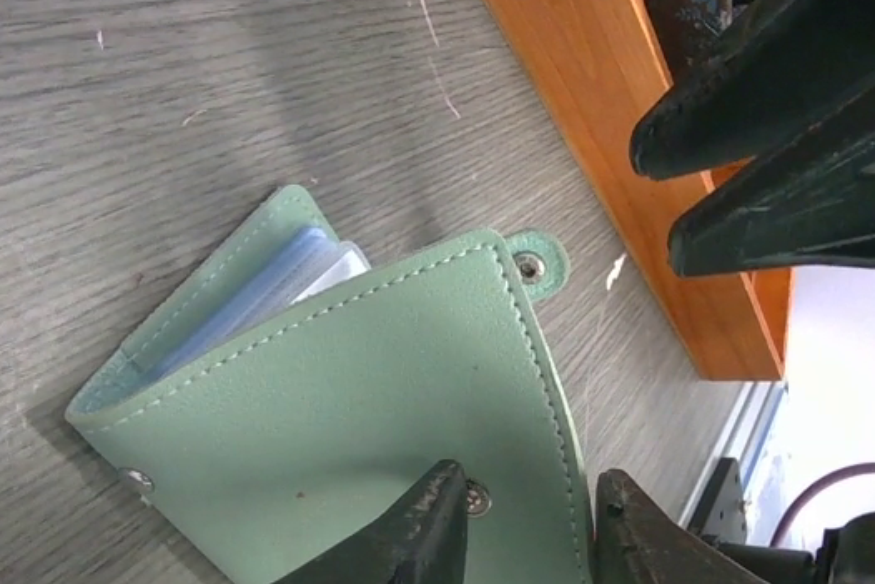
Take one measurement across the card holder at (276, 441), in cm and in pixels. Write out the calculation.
True span ≈ 9.2 cm
Edge pixels: (86, 384), (584, 480)
Span in the image = √((584 − 86)² + (480 − 384)²) = 507 px
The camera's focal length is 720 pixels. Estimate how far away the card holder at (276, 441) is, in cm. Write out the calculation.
Distance from the camera = focal length × true span ÷ span in the image = 720 × 9.2 ÷ 507 = 13.1 cm
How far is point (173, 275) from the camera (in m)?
0.144
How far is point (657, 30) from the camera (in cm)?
24.0
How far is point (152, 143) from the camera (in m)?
0.139
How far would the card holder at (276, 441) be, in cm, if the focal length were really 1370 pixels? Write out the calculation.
Distance from the camera = focal length × true span ÷ span in the image = 1370 × 9.2 ÷ 507 = 24.9 cm
